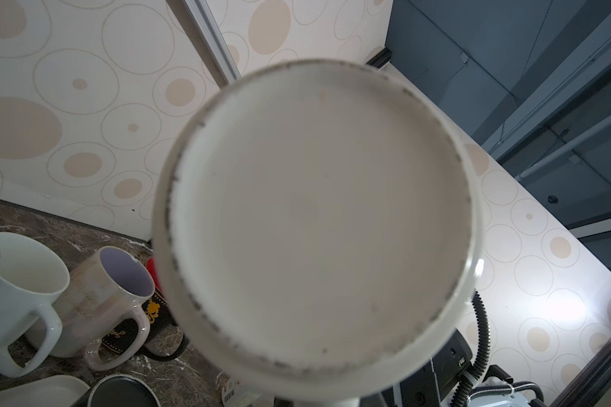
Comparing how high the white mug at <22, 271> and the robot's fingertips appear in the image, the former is higher.
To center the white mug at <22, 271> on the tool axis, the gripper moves 13.7 inches left and 3.7 inches down.
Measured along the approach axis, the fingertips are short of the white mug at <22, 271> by 7.9 inches.
